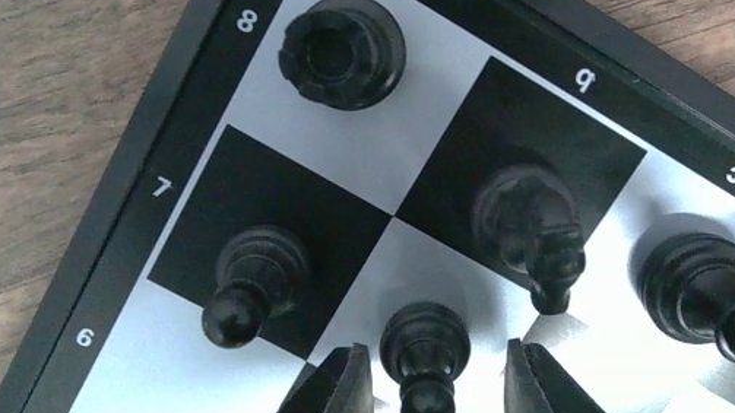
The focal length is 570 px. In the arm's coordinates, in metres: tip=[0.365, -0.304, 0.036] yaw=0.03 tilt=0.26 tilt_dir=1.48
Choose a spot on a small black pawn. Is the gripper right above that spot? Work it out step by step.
Small black pawn: at (425, 340)
Going straight down, the gripper lands at: (440, 378)
Gap right in the picture ~ -0.003 m
Gap up in the picture ~ 0.007 m
Picture right, in the arm's axes = (cos(yaw), sin(yaw)) = (cos(0.03), sin(0.03)) = (1.000, 0.030)
Picture up, in the arm's axes = (-sin(yaw), cos(yaw)) = (-0.030, 1.000)
Move = gap right * picture right + gap up * picture up = -0.003 * (1.000, 0.030) + 0.007 * (-0.030, 1.000) = (-0.003, 0.007) m
Target = tip + move = (0.365, -0.304) + (-0.003, 0.007) = (0.362, -0.297) m
Length of the move = sqrt((-0.003)**2 + 0.007**2) = 0.008 m
Lined up (within 0.02 m)? 0.008 < 0.02, so yes
